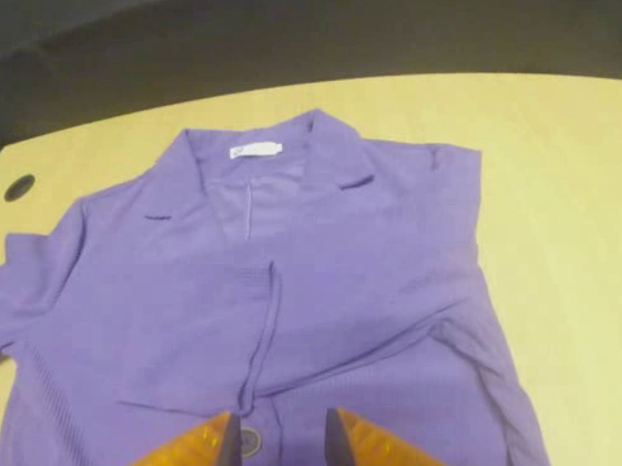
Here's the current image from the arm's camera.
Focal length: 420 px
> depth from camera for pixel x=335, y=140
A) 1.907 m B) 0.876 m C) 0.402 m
C) 0.402 m
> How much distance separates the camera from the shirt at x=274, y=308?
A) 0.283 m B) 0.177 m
A) 0.283 m
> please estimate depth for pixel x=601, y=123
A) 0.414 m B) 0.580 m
A) 0.414 m
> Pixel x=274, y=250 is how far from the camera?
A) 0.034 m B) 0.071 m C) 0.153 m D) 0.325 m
D) 0.325 m
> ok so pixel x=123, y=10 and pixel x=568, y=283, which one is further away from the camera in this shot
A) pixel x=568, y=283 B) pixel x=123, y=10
B) pixel x=123, y=10
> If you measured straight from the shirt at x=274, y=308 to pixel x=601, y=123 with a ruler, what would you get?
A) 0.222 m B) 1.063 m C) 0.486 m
C) 0.486 m
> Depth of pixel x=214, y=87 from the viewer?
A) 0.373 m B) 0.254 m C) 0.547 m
C) 0.547 m
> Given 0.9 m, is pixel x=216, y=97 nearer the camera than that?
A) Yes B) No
A) Yes
